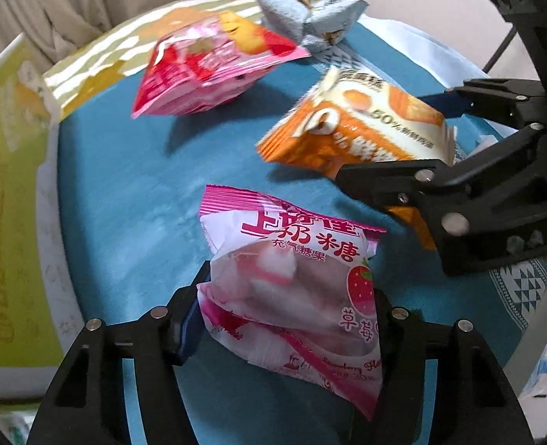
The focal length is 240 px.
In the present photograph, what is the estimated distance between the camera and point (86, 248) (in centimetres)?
13.4

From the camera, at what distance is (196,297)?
89 millimetres

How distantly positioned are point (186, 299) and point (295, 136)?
0.090m

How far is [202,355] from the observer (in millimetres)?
115

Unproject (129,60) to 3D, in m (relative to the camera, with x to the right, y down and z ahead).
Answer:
(-0.436, -0.471, 0.490)

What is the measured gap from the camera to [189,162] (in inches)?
6.20

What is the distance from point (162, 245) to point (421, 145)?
0.158m

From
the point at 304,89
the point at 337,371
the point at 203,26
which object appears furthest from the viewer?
the point at 304,89

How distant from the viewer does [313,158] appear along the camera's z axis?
12.2 centimetres

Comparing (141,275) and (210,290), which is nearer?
(210,290)

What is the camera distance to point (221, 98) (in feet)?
0.496

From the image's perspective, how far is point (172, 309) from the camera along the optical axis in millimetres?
81

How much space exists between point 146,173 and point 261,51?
0.379 feet

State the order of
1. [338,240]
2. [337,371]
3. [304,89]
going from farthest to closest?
[304,89]
[338,240]
[337,371]

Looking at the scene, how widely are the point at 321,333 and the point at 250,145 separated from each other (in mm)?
131

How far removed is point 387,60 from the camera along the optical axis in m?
0.187

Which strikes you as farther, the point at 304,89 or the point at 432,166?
the point at 304,89

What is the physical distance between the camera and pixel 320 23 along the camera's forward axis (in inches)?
5.96

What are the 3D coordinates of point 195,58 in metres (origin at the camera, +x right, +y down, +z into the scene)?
(-0.049, -0.100, 0.116)

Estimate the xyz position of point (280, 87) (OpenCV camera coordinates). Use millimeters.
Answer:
(6, -116, 182)

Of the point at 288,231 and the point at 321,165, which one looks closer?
the point at 288,231

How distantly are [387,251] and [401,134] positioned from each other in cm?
7.1

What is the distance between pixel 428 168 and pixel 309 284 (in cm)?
6.5
